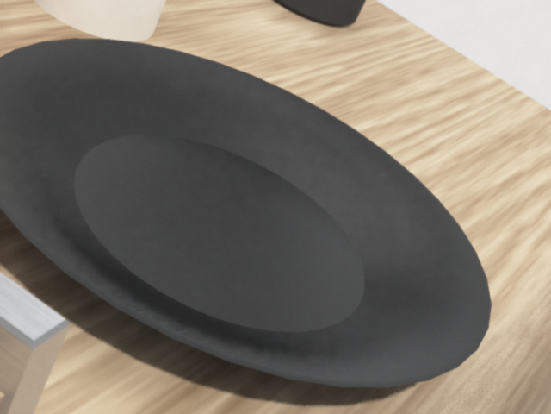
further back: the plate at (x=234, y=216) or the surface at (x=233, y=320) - the plate at (x=234, y=216)
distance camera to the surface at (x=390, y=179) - 48.4 cm
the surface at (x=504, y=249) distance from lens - 52.2 cm
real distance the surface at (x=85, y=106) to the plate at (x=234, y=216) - 8.1 cm
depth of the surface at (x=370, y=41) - 71.1 cm
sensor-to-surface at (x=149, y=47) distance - 48.2 cm
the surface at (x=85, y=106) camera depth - 43.9 cm
